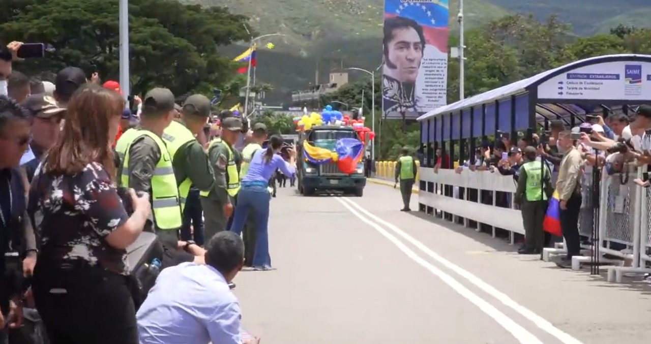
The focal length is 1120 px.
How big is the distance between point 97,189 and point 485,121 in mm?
19154

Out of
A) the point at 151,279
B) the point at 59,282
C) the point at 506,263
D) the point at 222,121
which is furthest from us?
the point at 506,263

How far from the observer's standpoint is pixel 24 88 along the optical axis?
28.5 feet

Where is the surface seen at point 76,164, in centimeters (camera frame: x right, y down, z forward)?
(-106, -3, 477)

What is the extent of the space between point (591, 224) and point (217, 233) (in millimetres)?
10577

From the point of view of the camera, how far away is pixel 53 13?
41.5 metres

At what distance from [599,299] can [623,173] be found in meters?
2.54

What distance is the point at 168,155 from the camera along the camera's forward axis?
8.22 meters

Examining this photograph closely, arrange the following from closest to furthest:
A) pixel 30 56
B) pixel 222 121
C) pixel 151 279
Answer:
pixel 151 279 < pixel 30 56 < pixel 222 121

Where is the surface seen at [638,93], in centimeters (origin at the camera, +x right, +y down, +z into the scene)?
(542, -136, 1941)

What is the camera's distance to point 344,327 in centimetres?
988

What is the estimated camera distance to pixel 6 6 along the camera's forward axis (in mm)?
42031

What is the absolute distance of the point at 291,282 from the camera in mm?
13320

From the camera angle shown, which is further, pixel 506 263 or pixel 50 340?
pixel 506 263

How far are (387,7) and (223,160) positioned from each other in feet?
145

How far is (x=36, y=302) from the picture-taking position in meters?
4.80

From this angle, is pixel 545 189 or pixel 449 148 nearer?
pixel 545 189

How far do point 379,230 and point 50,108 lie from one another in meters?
16.9

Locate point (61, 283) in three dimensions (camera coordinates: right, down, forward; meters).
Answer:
(-1.12, 0.47, 4.73)

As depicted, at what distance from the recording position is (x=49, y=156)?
4875 mm

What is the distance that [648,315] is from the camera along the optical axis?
35.3ft

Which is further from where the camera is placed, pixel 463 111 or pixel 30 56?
pixel 463 111

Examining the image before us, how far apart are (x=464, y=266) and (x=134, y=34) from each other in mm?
29168
